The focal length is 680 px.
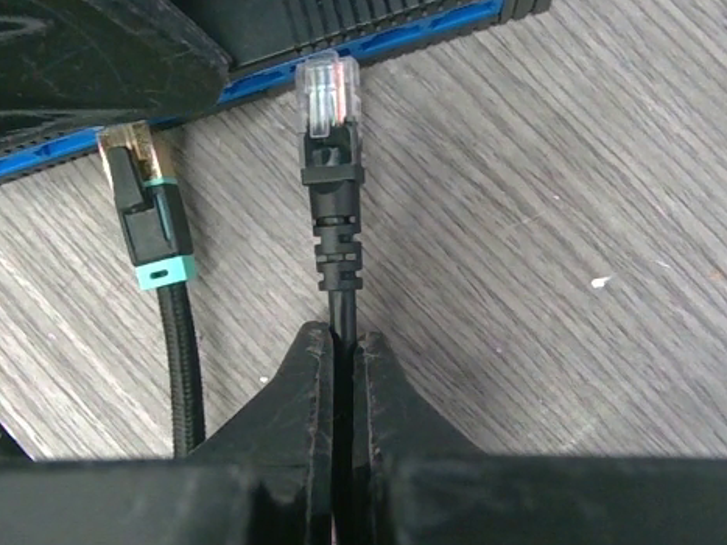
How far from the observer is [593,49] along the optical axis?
14.1cm

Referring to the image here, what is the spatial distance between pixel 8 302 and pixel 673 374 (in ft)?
0.503

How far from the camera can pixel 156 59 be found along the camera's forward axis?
107mm

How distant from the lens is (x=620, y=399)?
14.5 centimetres

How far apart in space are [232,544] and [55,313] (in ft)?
0.465

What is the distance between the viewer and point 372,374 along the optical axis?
0.364 feet

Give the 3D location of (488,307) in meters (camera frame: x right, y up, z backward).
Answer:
(0.027, -0.008, -0.147)

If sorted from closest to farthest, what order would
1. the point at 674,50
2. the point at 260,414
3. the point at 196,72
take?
1. the point at 260,414
2. the point at 196,72
3. the point at 674,50

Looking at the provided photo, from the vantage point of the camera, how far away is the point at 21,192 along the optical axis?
0.159 metres

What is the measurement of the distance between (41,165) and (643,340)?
5.47 inches

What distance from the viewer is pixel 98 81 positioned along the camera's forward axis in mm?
107

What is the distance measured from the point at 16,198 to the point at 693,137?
0.153 meters

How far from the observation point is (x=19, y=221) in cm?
16.0

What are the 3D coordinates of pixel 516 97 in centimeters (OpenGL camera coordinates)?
(3.3, 3.7, -14.3)

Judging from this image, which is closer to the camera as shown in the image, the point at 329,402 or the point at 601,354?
the point at 329,402

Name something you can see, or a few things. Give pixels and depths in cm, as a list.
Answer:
- plug [327,87]: 12.7 cm

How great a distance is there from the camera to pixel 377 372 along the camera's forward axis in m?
0.112

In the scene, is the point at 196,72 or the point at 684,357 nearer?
the point at 196,72
